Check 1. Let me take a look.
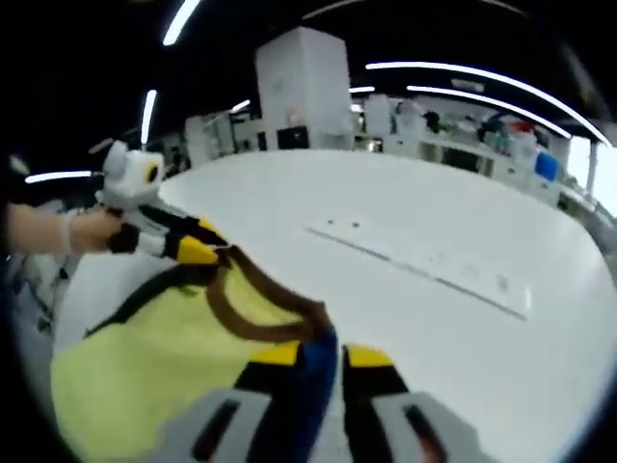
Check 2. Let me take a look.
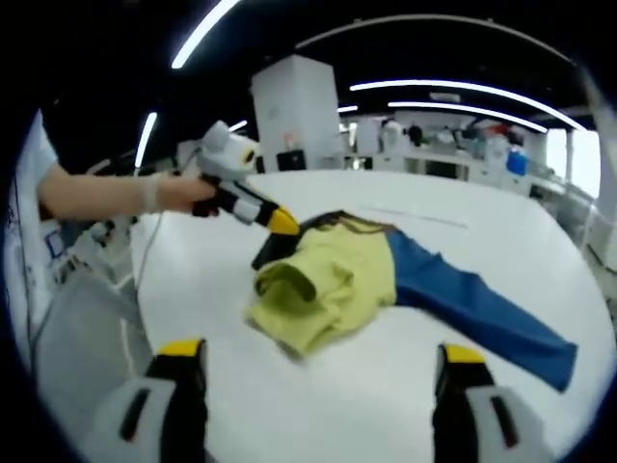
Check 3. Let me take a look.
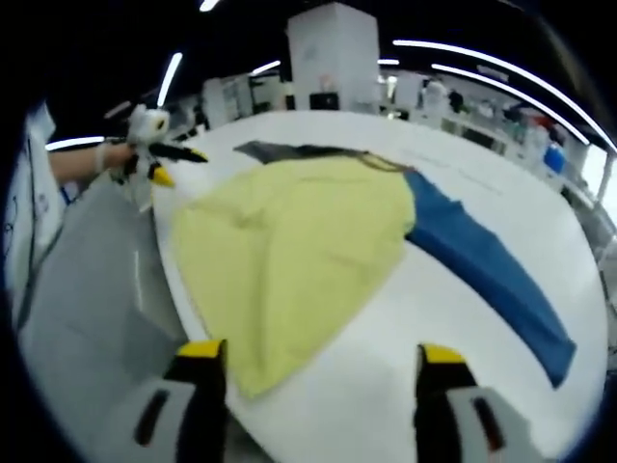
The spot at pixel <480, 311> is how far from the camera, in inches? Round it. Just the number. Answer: 6
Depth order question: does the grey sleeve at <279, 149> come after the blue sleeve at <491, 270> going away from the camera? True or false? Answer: True
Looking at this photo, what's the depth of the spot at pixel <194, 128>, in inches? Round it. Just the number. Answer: 148
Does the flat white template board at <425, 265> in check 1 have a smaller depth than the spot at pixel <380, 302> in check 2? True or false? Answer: True
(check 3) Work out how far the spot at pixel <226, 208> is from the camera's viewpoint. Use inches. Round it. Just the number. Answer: 12
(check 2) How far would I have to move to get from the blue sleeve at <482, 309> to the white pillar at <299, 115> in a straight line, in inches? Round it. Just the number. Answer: 118
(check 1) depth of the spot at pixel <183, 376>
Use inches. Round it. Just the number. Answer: 4
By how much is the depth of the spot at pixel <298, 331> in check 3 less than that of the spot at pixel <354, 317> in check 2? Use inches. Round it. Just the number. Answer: 3
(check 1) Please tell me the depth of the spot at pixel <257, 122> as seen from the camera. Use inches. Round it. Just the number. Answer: 106
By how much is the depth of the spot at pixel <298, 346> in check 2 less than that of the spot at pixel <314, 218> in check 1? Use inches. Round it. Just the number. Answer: 5
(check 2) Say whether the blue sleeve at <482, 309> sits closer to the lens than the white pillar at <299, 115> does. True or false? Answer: True
